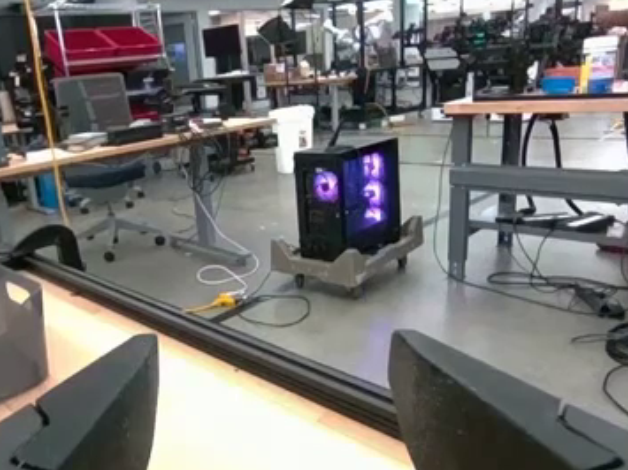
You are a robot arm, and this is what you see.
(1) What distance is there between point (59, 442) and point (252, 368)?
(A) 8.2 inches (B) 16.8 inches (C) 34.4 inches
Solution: B
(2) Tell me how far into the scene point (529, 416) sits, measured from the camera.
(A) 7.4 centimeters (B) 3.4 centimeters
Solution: A
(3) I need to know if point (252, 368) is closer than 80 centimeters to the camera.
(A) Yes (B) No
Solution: A
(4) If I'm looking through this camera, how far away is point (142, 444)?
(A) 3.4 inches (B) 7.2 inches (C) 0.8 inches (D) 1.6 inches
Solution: A
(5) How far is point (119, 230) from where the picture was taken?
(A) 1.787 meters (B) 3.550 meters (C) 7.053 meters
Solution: B
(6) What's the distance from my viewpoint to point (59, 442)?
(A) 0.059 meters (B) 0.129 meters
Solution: A
